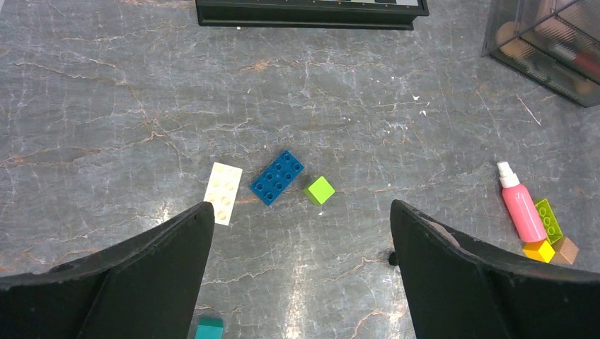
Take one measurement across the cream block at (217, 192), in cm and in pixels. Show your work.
Physical span ≈ 3.1 cm
Edges: (206, 190), (235, 197)
Span in the image = √((235 - 206)² + (197 - 190)²) = 30 px
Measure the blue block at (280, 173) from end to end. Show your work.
Physical span ≈ 6.3 cm
Edges: (258, 196), (296, 159)
Span in the image = √((296 - 258)² + (196 - 159)²) = 53 px
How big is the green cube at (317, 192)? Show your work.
Physical span ≈ 2.9 cm
Edges: (310, 199), (329, 183)
Span in the image = √((329 - 310)² + (199 - 183)²) = 25 px
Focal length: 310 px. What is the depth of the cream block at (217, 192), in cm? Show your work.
Distance from the camera = focal length · physical span / span in the image = 310 · 3.1 / 30 = 32.0 cm
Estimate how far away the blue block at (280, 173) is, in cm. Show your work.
Distance from the camera = focal length · physical span / span in the image = 310 · 6.3 / 53 = 36.8 cm
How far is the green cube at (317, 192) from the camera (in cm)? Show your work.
Distance from the camera = focal length · physical span / span in the image = 310 · 2.9 / 25 = 36.0 cm
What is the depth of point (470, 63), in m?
0.494
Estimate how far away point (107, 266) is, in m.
0.074
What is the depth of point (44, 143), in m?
0.303
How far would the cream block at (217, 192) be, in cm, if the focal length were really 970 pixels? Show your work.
Distance from the camera = focal length · physical span / span in the image = 970 · 3.1 / 30 = 100.2 cm
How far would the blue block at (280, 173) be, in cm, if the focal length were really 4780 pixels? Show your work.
Distance from the camera = focal length · physical span / span in the image = 4780 · 6.3 / 53 = 568.2 cm
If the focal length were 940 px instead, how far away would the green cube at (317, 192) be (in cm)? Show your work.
Distance from the camera = focal length · physical span / span in the image = 940 · 2.9 / 25 = 109.0 cm
